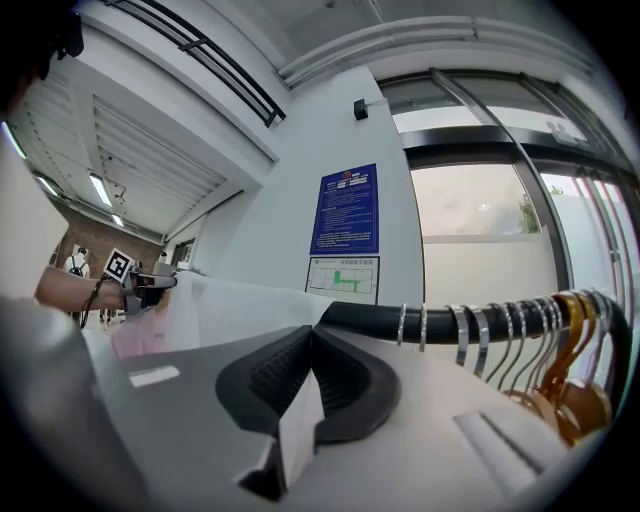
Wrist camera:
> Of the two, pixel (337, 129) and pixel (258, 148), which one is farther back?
pixel (258, 148)
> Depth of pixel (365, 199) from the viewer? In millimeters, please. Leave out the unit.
619
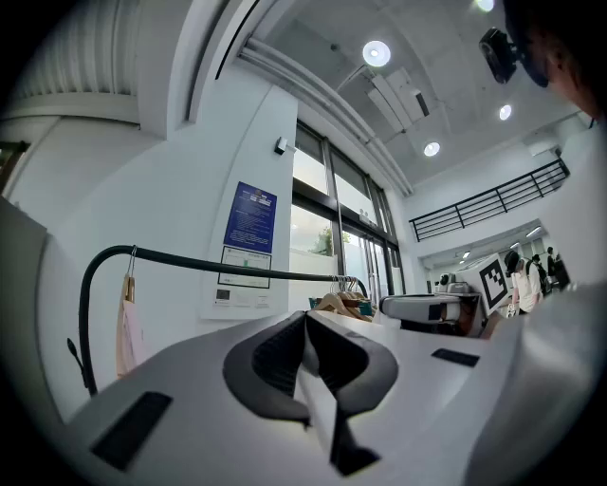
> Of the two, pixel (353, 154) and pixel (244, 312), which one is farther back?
pixel (353, 154)
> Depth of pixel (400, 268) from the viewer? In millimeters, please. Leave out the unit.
3541
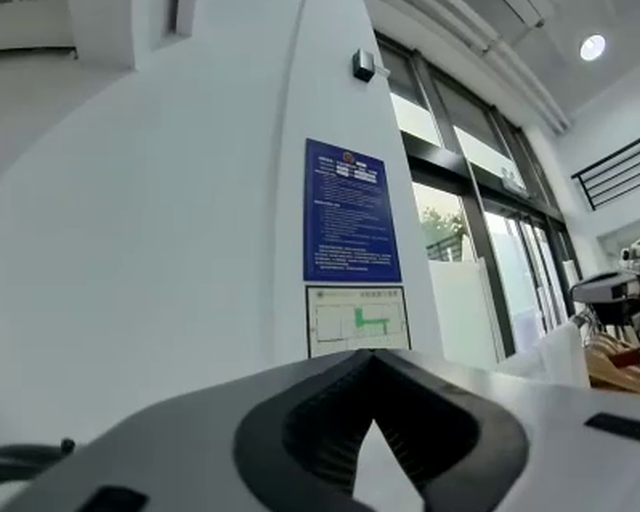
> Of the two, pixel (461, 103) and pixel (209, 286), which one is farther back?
pixel (461, 103)
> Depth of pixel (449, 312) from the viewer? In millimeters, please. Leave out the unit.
1201
